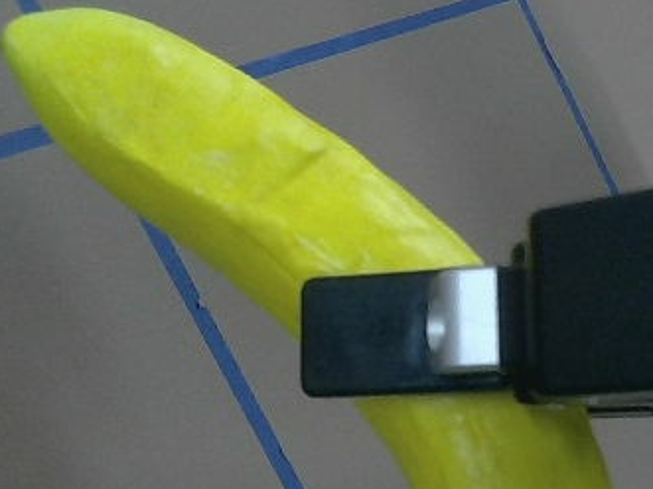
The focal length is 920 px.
Query: What distance is the spot at (334, 407) from the camera at? Round it. Spell it out.
Result: fifty centimetres
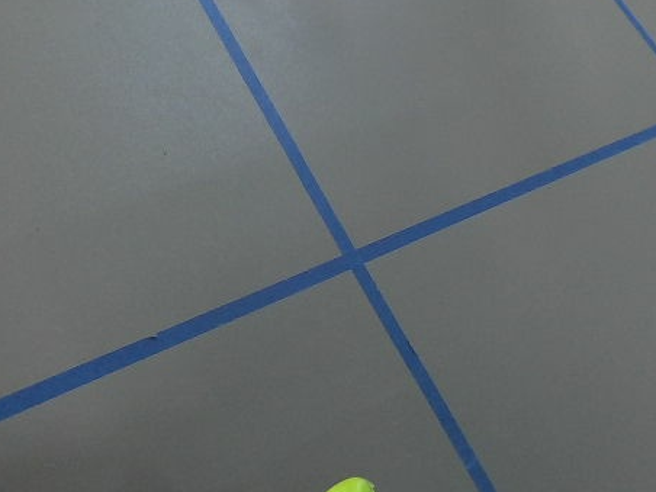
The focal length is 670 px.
Query: What distance is the spot at (566, 469) from the camera at? Round it. Spell it out.
Result: forty-two centimetres
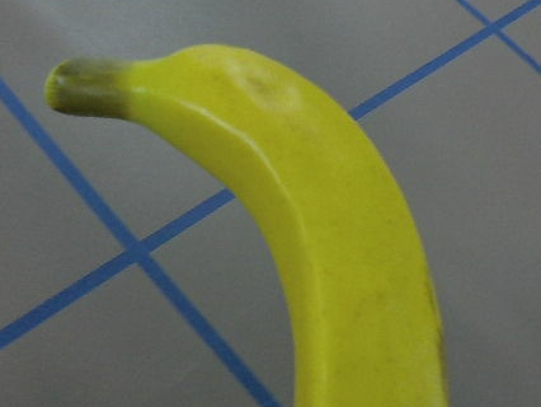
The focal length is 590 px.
Query: What distance is the spot at (258, 355) from the camera at? Round it. Spell it out.
Result: thirty-seven centimetres
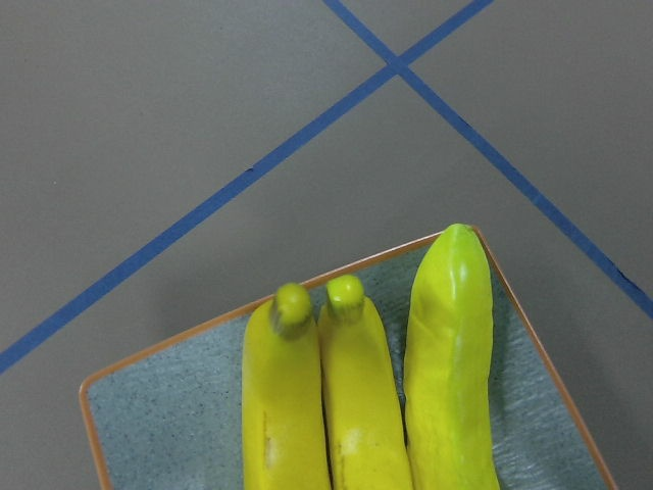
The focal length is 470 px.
Query: What distance is the spot at (225, 432) from the camera at? Round it. Spell it out.
Result: twenty-three centimetres
